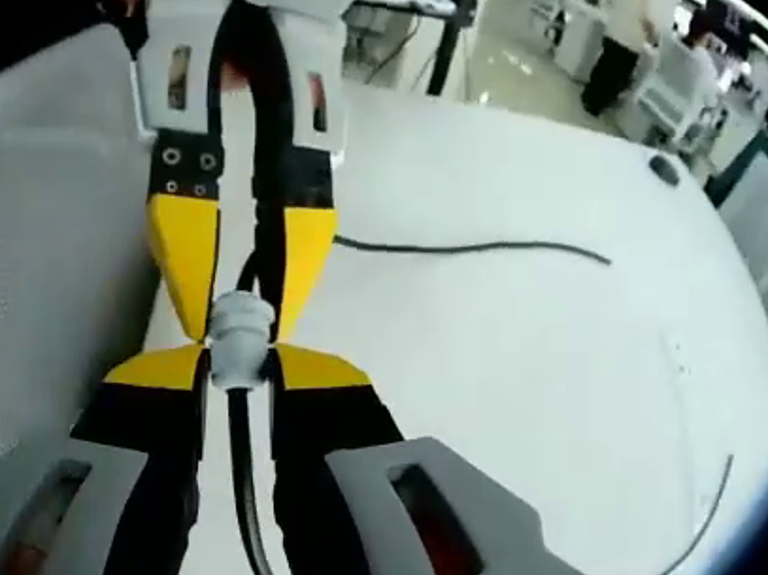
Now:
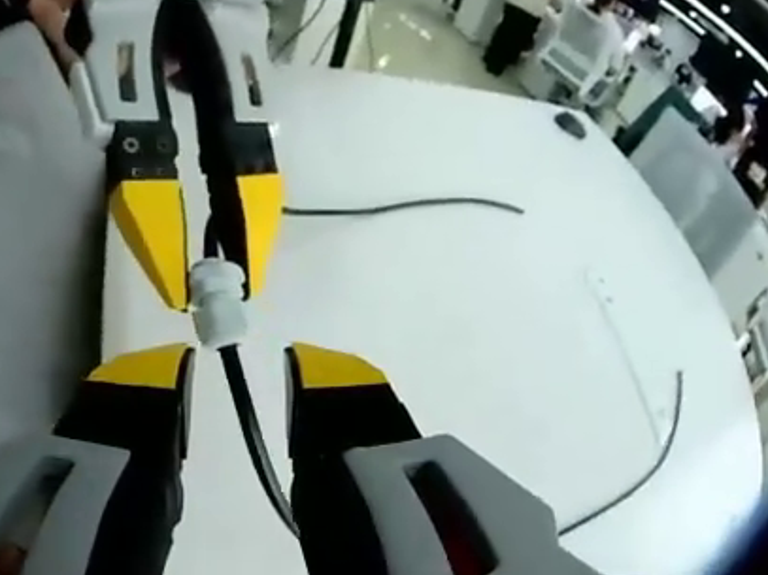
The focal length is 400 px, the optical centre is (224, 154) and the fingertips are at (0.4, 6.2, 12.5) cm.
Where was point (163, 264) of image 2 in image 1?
[186, 289]
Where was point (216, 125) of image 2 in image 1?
[275, 147]
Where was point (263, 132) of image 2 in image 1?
[323, 160]
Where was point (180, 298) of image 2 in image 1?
[198, 328]
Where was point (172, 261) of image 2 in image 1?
[197, 287]
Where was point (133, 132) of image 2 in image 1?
[176, 143]
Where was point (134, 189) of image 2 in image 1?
[167, 204]
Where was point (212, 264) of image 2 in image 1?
[240, 298]
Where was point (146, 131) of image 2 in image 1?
[191, 143]
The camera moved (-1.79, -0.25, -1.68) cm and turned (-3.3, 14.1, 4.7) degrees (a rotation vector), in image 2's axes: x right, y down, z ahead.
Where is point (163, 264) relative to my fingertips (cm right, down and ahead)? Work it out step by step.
Match in image 1: (186, 289)
Lens distortion: small
Corrected for the turn = (186, 289) rotated by (3.3, -14.1, -4.7) degrees = (95, 277)
Parallax in x = 95 − 163 = -68 px
Pixels from centre = 95 − 224 = -129 px
Depth = (focal length × move right − pixels from centre × move ahead) / parallax = (400 × (-1.79) − (-129) × (-1.68)) / (-68) = (-716 − 216.72) / (-68) = -932.72 / (-68) = 13.7 cm
Right of the camera ≈ -2.2 cm
Down from the camera ≈ 3.9 cm
Offset = (right, down, depth) − fingertips = (-2.2, 3.9, 13.7) − (0.4, 6.2, 12.5) = (-2.6, -2.3, 1.2) cm
Between the fingers? no
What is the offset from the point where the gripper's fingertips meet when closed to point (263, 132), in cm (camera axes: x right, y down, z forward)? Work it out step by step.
Match in image 1: (323, 160)
Lens distortion: small
Corrected for the turn = (323, 160) rotated by (3.3, -14.1, -4.7) degrees = (222, 133)
Parallax in x = 222 − 263 = -41 px
Pixels from centre = 222 − 224 = -2 px
Depth = (focal length × move right − pixels from centre × move ahead) / parallax = (400 × (-1.79) − (-2) × (-1.68)) / (-41) = (-716 − 3.36) / (-41) = -719.36 / (-41) = 17.5 cm
Right of the camera = (x − centre x) × depth / focal length = (263 − 224) × 17.5 / 400 = 1.7 cm
Down from the camera = (y − centre y) × depth / focal length = (132 − 154) × 17.5 / 400 = -1.0 cm
Offset = (right, down, depth) − fingertips = (1.7, -1.0, 17.5) − (0.4, 6.2, 12.5) = (1.3, -7.2, 5.0) cm
Between the fingers? no
